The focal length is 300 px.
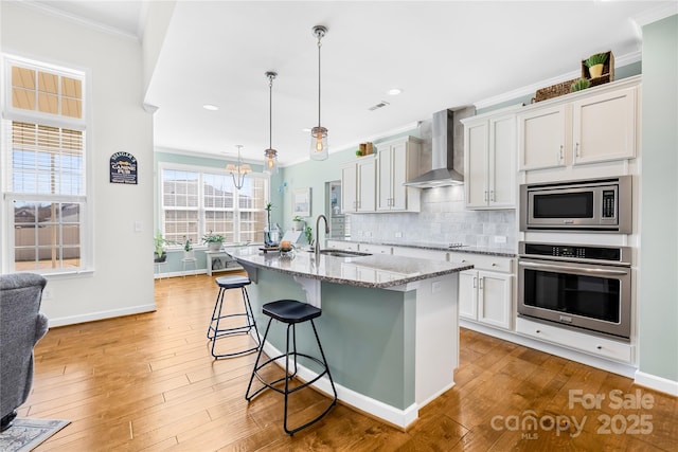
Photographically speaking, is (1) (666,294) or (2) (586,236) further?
(2) (586,236)

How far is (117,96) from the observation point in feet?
12.4

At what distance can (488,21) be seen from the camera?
90.8 inches

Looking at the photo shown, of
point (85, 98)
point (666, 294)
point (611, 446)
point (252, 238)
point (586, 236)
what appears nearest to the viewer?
point (611, 446)

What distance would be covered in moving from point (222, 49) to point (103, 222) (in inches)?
104

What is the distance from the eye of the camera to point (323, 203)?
6.84 m

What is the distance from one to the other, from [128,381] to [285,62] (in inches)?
120

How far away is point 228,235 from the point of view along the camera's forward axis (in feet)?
24.9

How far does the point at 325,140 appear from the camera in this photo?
2594 mm

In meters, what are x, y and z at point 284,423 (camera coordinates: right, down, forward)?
(-0.32, 1.17, 1.78)

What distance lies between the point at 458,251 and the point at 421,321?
1.74 m

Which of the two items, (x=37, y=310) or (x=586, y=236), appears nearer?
(x=37, y=310)

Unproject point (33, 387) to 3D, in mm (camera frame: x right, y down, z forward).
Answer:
(-2264, 1201, 2234)

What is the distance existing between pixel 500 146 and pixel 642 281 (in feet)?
5.67

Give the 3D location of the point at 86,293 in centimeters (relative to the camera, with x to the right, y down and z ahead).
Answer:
(-303, 81, 362)

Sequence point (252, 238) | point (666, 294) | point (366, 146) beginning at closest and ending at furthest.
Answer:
1. point (666, 294)
2. point (366, 146)
3. point (252, 238)

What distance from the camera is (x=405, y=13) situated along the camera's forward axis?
2221 millimetres

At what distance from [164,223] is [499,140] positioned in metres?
6.61

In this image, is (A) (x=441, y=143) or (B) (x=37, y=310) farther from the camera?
(A) (x=441, y=143)

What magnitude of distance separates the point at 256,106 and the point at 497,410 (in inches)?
162

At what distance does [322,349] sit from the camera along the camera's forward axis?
221 cm

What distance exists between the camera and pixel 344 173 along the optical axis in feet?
18.2

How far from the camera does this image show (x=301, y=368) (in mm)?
2369
